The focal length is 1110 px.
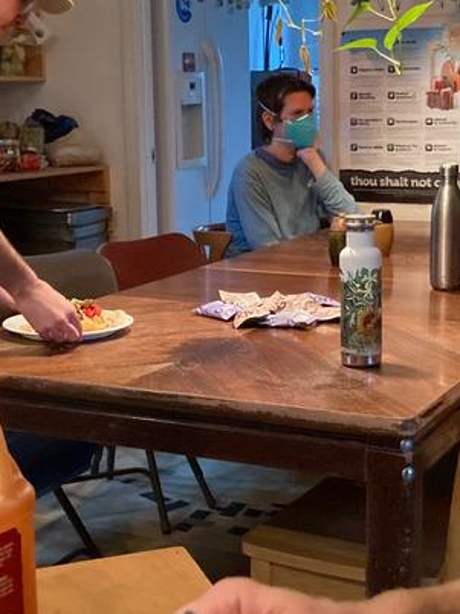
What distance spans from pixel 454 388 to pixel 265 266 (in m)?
1.58

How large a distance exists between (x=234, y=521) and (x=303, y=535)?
155 centimetres

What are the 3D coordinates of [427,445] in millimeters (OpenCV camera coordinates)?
(325, 228, 1812)

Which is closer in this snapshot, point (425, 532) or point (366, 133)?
point (425, 532)

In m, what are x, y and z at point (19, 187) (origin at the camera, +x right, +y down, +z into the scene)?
(-1.07, -0.61, 5.63)

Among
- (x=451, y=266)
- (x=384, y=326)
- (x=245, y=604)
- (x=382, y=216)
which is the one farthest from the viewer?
(x=382, y=216)

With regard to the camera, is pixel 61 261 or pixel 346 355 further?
pixel 61 261

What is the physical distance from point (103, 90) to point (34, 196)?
0.64 meters

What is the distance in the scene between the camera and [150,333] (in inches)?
96.5

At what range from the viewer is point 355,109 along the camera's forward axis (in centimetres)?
488

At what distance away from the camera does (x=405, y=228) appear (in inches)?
176

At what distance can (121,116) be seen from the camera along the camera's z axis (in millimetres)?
5502

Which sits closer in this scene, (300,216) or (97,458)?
(97,458)

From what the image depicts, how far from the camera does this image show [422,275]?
3261mm

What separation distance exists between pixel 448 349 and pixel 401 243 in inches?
68.4

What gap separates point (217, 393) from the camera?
1912 mm

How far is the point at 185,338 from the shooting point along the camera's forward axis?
240cm

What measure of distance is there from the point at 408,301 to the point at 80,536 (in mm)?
1360

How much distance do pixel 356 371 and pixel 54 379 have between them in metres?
0.56

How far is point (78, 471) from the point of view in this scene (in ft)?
8.99

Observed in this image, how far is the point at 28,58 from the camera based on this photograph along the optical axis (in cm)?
564

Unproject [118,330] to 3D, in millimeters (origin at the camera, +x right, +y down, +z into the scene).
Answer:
(-241, 52, 2397)

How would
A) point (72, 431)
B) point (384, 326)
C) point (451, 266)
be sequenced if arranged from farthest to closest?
point (451, 266) → point (384, 326) → point (72, 431)
